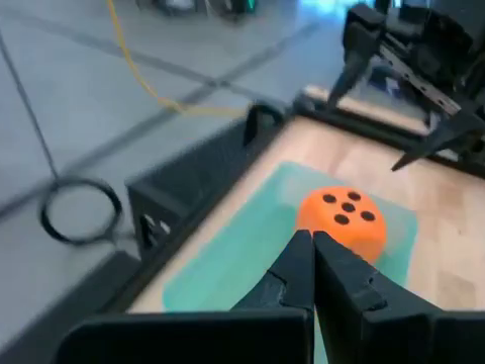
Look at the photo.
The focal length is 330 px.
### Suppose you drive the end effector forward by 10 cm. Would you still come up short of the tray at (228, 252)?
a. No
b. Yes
b

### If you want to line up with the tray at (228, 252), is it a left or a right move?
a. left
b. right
a

